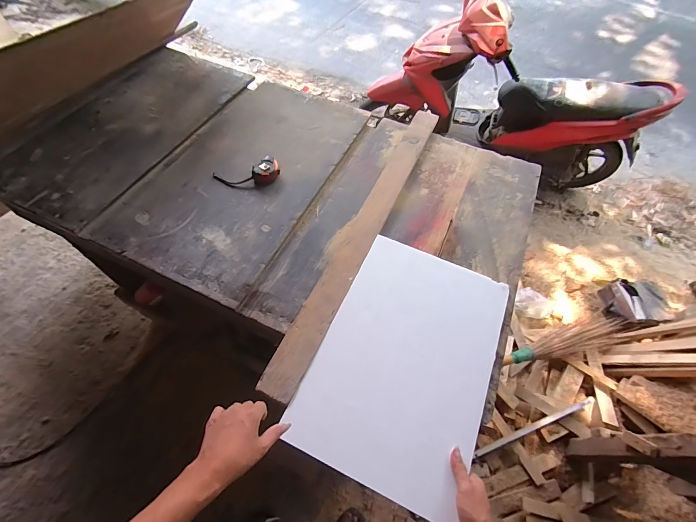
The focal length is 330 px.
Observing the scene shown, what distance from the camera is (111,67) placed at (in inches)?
43.55

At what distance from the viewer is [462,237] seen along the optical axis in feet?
2.848

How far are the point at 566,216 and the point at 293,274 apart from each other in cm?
227.1

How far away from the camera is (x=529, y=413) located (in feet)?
4.728

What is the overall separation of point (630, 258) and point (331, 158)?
209.7cm

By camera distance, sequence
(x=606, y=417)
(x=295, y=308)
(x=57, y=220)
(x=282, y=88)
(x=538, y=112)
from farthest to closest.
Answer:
(x=538, y=112), (x=606, y=417), (x=282, y=88), (x=57, y=220), (x=295, y=308)

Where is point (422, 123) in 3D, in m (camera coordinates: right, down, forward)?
(0.248, -0.455, 1.097)

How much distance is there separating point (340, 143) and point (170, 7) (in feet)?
2.442

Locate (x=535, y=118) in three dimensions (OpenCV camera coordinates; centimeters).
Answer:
(110.0, -83.4, 193.9)

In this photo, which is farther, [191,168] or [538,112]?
[538,112]

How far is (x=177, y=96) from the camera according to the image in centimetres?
113.5

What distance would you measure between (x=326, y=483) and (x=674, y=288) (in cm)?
209.1

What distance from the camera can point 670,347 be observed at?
1.421 meters

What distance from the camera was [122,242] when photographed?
2.709 feet

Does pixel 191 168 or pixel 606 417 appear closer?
pixel 191 168

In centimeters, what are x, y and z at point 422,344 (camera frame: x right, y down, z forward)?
(15.8, 17.7, 69.8)

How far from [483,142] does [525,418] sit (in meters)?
1.691

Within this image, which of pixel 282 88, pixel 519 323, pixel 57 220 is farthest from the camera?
pixel 519 323

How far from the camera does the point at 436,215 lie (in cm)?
90.9

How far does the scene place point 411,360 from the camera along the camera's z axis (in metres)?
0.687

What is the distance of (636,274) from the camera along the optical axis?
189.5cm

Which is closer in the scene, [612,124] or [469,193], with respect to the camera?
[469,193]

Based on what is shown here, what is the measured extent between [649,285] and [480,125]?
136.6cm
